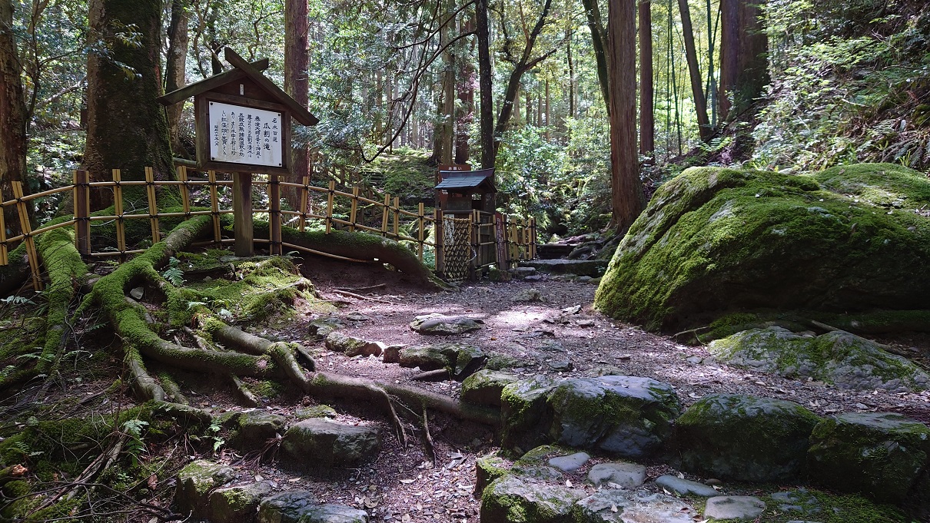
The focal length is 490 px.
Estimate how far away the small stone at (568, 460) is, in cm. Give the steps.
Edge pixels: (549, 465), (589, 456)
Actual size ≈ 24.3 cm
Size in the image = sqrt((589 - 549)^2 + (465 - 456)^2) = 41 px
Depth = focal length * actual size / size in the image = 490 * 24.3 / 41 = 290.4 cm
